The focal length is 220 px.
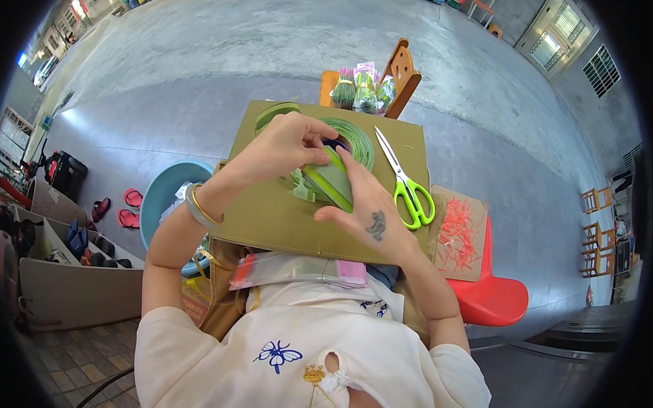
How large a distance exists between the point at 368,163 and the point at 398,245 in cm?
20.2

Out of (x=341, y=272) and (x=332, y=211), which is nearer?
(x=332, y=211)

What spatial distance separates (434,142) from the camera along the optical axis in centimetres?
109.4

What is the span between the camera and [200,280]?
1.694ft

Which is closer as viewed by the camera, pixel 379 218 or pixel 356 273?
pixel 379 218

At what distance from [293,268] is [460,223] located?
560 mm

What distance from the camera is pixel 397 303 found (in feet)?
1.31

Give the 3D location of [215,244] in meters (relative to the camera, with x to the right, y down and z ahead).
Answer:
(-0.248, 0.092, 0.436)

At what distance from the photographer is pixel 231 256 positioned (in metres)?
0.44

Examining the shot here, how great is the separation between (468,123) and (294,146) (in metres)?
1.45

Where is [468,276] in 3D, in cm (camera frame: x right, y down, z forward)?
(48.8, 24.8, 59.4)

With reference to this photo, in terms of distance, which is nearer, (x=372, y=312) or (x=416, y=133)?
(x=372, y=312)

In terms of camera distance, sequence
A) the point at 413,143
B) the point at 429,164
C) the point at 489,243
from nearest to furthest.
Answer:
the point at 413,143 → the point at 489,243 → the point at 429,164

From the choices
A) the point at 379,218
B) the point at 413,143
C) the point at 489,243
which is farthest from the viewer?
the point at 489,243

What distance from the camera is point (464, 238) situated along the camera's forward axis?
0.62 metres

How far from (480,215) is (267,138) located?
0.76 metres

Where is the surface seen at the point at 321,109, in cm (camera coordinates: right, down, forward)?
(-1.0, -24.2, 51.7)

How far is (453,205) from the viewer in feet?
2.06

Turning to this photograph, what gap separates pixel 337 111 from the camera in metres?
0.51

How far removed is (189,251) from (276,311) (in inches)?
5.38

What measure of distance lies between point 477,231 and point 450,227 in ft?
0.42

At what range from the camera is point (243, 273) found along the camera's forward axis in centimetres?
38.9

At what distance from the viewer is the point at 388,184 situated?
0.44m
